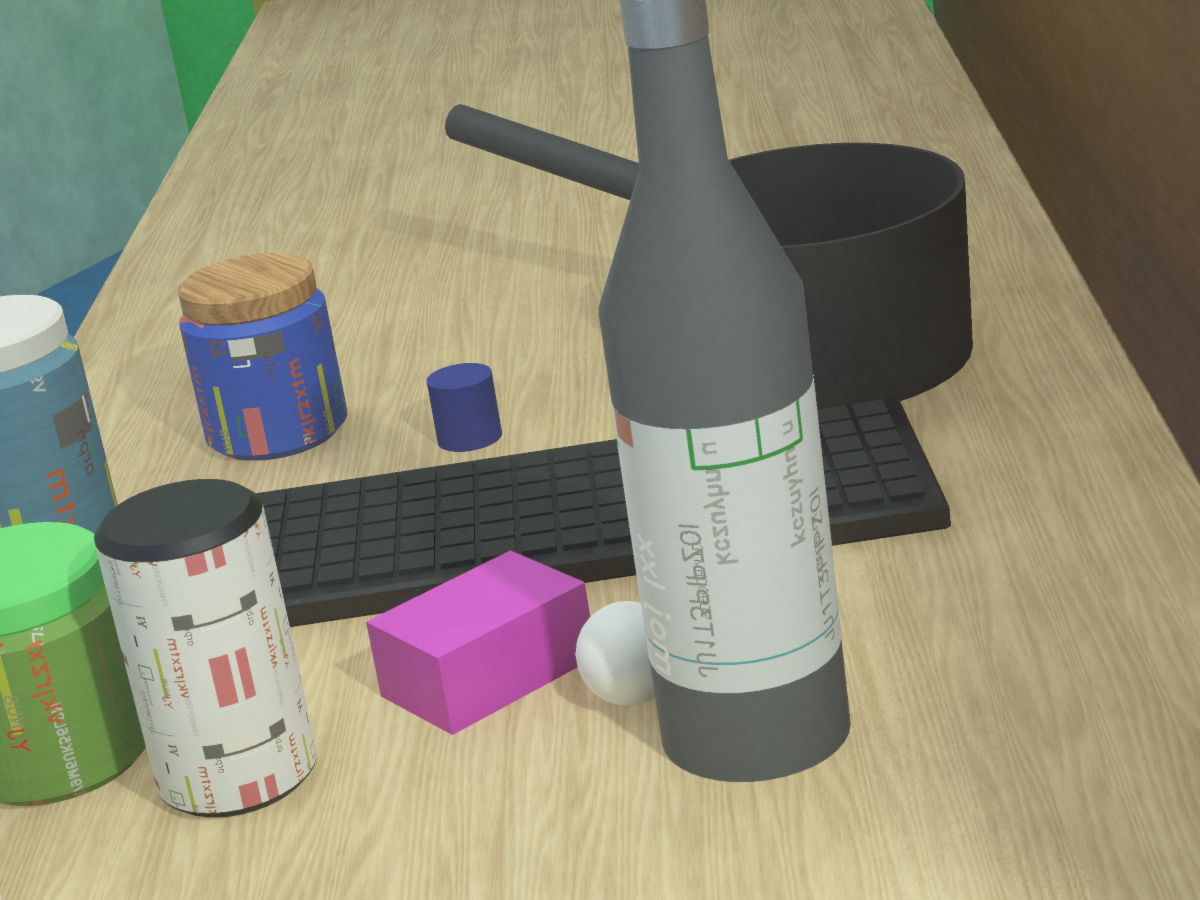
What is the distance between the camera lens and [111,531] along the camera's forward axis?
88.5 centimetres

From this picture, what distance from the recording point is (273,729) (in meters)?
0.908

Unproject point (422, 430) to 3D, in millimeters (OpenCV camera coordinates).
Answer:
(-96, -11, 1250)

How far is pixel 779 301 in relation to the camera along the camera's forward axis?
0.822 m

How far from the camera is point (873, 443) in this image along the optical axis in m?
1.114

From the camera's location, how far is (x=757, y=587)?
0.854 meters

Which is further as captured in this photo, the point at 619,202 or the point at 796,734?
the point at 619,202

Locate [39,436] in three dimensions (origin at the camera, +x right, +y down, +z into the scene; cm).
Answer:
(-25.6, -0.6, 105.0)

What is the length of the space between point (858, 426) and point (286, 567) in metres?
0.290

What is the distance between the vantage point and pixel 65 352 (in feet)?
3.482

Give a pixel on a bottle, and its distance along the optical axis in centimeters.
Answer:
(718, 436), 82.8 centimeters

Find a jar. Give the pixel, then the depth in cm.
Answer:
(261, 356), 121.2 cm

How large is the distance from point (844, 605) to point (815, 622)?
0.136 metres

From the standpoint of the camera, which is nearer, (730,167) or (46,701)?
(730,167)

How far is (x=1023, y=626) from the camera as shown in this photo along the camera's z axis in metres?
0.968

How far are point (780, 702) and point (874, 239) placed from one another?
35.2 cm

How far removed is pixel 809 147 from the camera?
1.303 m

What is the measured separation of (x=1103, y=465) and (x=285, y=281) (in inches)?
17.08

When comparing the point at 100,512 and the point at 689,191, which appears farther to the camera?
the point at 100,512
